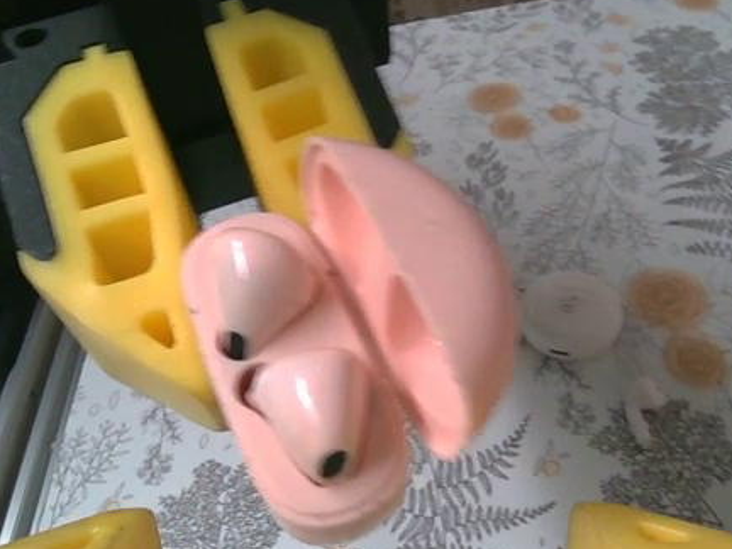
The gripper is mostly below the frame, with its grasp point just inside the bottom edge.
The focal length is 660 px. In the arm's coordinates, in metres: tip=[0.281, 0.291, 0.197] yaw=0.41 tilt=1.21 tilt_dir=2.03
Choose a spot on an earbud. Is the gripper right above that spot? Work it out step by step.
Earbud: pixel (266, 282)
Where the gripper would land: (364, 538)
Error right in the picture ≈ -0.007 m
Error up in the picture ≈ 0.021 m
Picture right, in the arm's axes = (cos(yaw), sin(yaw)) = (cos(0.41), sin(0.41)) = (0.917, 0.399)
Picture up, in the arm's axes = (-sin(yaw), cos(yaw)) = (-0.399, 0.917)
Move = error right · picture right + error up · picture up = -0.007 · (0.917, 0.399) + 0.021 · (-0.399, 0.917) = (-0.015, 0.016) m
New position = tip + move = (0.281, 0.291) + (-0.015, 0.016) = (0.266, 0.307) m
Length of the move = √((-0.015)² + 0.016²) = 0.022 m
Lined up (within 0.02 m)? 0.022 ≥ 0.02, so no
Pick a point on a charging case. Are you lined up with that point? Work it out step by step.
Charging case: pixel (415, 295)
Where the gripper would land: (364, 538)
Error right in the picture ≈ 0.011 m
Error up in the picture ≈ 0.011 m
Picture right, in the arm's axes = (cos(yaw), sin(yaw)) = (cos(0.41), sin(0.41)) = (0.917, 0.399)
Picture up, in the arm's axes = (-sin(yaw), cos(yaw)) = (-0.399, 0.917)
Move = error right · picture right + error up · picture up = 0.011 · (0.917, 0.399) + 0.011 · (-0.399, 0.917) = (0.006, 0.014) m
New position = tip + move = (0.281, 0.291) + (0.006, 0.014) = (0.287, 0.305) m
Length of the move = √(0.006² + 0.014²) = 0.015 m
Lined up (within 0.02 m)? 0.015 < 0.02, so yes
